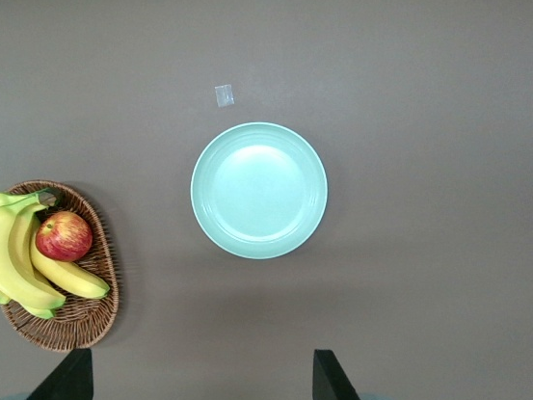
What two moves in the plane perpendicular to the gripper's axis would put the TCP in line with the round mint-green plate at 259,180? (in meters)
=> 0.057 right; 0.080 up
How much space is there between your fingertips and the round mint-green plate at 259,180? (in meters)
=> 0.411
